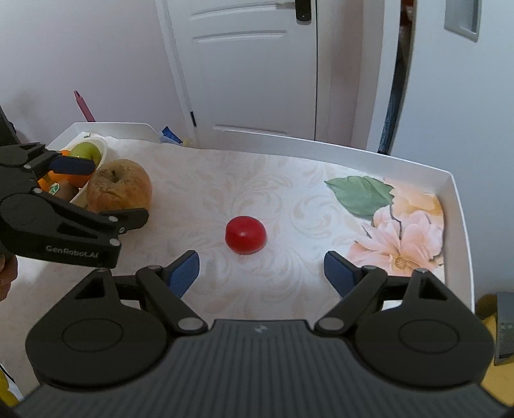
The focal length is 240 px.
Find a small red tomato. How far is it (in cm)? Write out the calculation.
Pixel: (245, 234)
Edge pixels: (225, 235), (266, 235)
Span in pixels = 266 − 225 = 41 px
Real span ≈ 3.3 cm
Depth = focal length × real span ÷ span in pixels = 240 × 3.3 ÷ 41 = 19.3 cm
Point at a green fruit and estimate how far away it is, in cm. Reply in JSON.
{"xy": [84, 150], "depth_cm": 26.4}
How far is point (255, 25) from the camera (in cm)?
88.0
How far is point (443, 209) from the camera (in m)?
0.193
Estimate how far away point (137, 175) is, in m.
0.212
